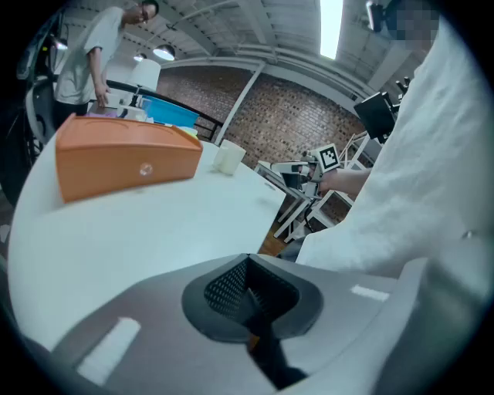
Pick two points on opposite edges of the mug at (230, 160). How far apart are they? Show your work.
Real size ≈ 8.0 cm
Edges: (217, 154), (239, 164)
Size in pixels = sqrt((239 - 217)^2 + (164 - 154)^2) = 24 px
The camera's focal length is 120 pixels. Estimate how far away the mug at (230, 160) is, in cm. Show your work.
Distance from the camera = focal length * real size / size in pixels = 120 * 8.0 / 24 = 40.0 cm
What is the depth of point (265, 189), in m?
0.491
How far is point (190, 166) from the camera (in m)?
0.235
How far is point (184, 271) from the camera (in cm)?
6.8
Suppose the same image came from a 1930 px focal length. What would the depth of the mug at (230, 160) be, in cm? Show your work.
Distance from the camera = focal length * real size / size in pixels = 1930 * 8.0 / 24 = 643.3 cm
